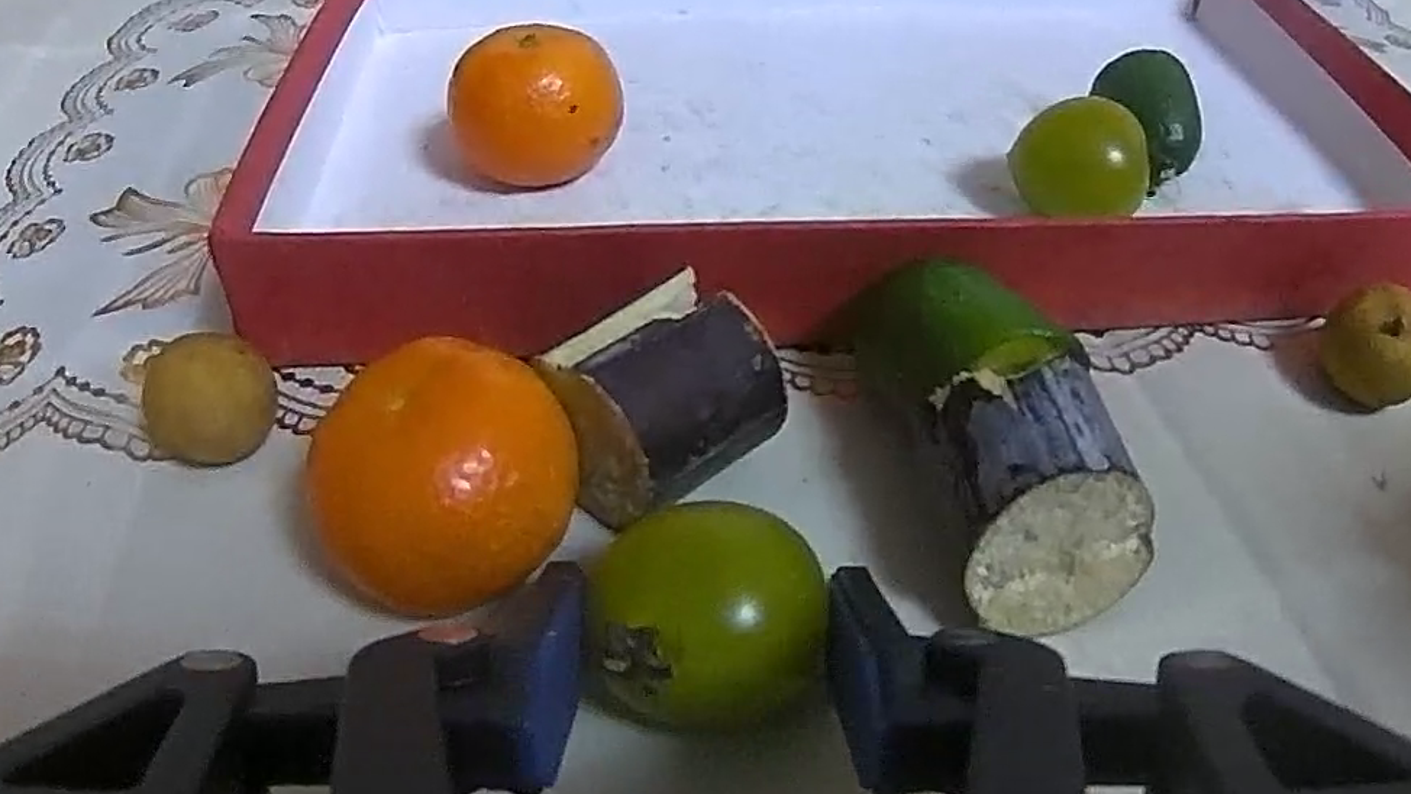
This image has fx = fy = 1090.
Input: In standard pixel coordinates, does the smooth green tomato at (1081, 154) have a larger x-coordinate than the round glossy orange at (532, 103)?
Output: yes
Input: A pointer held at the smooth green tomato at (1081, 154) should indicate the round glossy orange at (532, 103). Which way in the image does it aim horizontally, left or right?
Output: left
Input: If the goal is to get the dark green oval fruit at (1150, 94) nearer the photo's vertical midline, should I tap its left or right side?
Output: right
